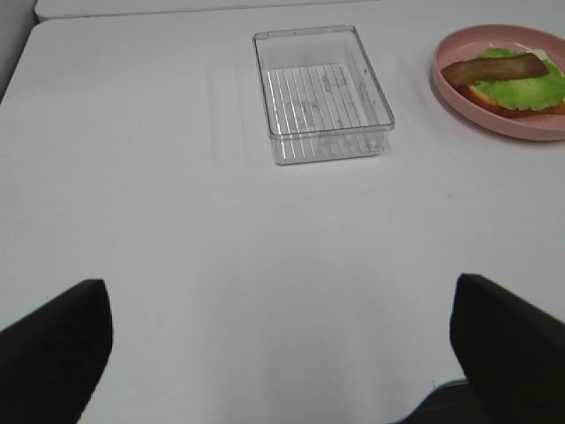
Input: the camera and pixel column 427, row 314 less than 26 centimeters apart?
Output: no
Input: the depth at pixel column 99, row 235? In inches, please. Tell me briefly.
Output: The camera is separated from pixel column 99, row 235 by 16.6 inches.
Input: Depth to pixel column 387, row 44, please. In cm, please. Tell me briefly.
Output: Measured from the camera, pixel column 387, row 44 is 62.7 centimeters away.
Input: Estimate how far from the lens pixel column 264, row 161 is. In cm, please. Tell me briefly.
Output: From where the picture was taken, pixel column 264, row 161 is about 48.6 centimeters away.
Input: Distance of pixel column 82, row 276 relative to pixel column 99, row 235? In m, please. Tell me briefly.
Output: The estimated distance from pixel column 82, row 276 to pixel column 99, row 235 is 0.045 meters.
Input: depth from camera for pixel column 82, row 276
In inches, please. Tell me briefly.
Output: The camera sees pixel column 82, row 276 at a depth of 15.5 inches.
